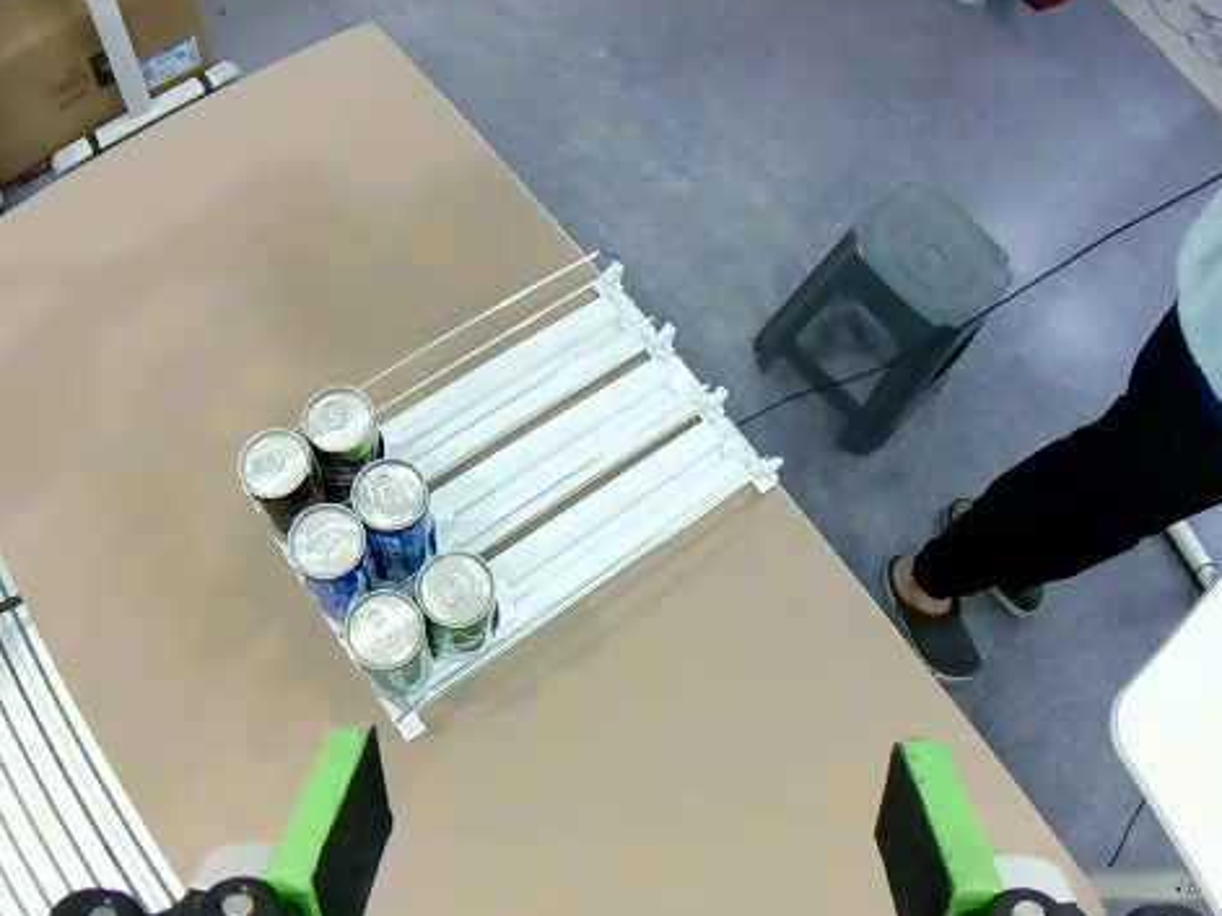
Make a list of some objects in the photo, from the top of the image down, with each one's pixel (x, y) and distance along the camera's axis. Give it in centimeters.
1. gray plastic stool: [914, 260], 152.7 cm
2. soda can: [341, 426], 63.6 cm
3. soda can: [276, 468], 61.8 cm
4. soda can: [390, 499], 60.5 cm
5. soda can: [325, 543], 58.8 cm
6. soda can: [455, 592], 59.3 cm
7. black shoe: [1020, 603], 178.6 cm
8. soda can: [382, 631], 57.5 cm
9. black shoe: [945, 644], 171.0 cm

